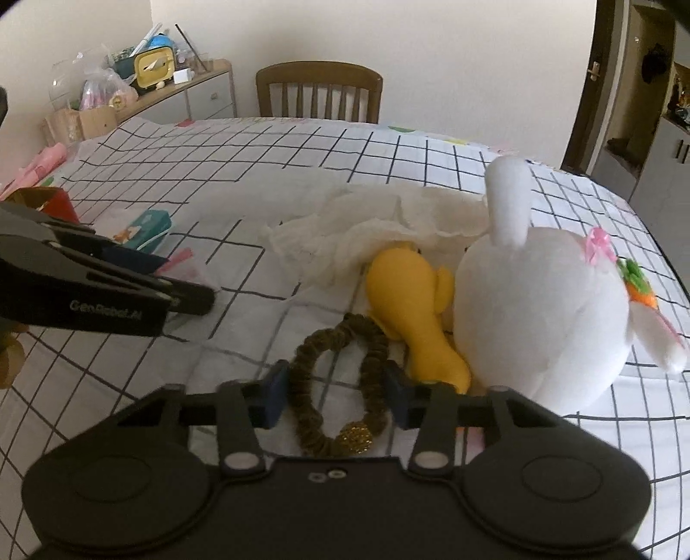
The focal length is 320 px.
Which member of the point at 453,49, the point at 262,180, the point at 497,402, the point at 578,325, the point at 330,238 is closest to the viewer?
the point at 497,402

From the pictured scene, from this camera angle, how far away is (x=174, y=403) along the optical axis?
0.246 ft

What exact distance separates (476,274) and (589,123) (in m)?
3.000

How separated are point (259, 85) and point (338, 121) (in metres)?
0.697

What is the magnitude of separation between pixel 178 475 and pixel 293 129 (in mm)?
447

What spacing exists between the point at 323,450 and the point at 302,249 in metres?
0.118

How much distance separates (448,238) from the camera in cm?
18.2

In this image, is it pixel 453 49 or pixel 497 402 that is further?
pixel 453 49

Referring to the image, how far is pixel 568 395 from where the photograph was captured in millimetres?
111

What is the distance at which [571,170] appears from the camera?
6.722 feet

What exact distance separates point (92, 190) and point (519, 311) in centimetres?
48.2

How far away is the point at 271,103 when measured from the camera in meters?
0.967

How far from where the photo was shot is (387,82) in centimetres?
89.0

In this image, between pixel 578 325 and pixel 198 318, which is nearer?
pixel 578 325

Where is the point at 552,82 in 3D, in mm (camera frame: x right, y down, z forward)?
(720, -717, 728)

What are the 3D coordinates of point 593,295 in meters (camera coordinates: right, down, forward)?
(0.101, 0.001, 0.099)

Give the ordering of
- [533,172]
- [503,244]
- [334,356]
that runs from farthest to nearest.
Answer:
[533,172], [334,356], [503,244]

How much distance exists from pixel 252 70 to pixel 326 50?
27.7cm

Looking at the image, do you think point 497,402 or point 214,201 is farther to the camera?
point 214,201

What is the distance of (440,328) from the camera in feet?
0.530

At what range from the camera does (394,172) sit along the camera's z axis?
0.320 meters

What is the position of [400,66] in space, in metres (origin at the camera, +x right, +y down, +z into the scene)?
(0.199, -0.742, 0.838)

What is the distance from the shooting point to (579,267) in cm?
10.2
